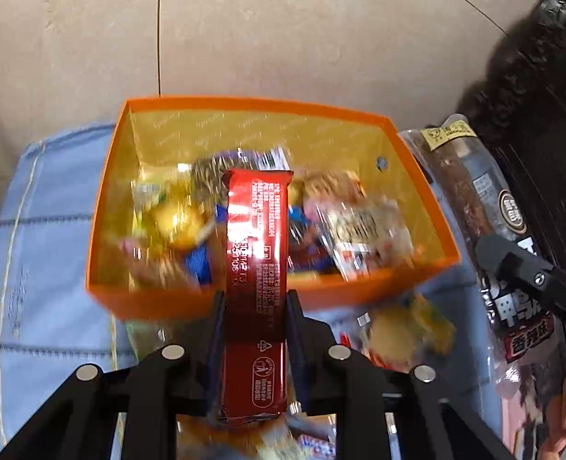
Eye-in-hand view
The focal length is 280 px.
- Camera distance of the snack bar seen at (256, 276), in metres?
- Its depth is about 0.108 metres.
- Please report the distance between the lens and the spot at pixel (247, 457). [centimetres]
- Approximately 18.8 centimetres.
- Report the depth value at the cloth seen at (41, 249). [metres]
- 0.243 metres, roughly.
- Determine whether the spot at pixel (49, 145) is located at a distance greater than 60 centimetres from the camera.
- nope
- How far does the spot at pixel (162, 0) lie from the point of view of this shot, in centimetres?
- 21.3 centimetres from the camera.
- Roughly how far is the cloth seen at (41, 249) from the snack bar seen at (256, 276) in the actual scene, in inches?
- Just about 11.9 inches.
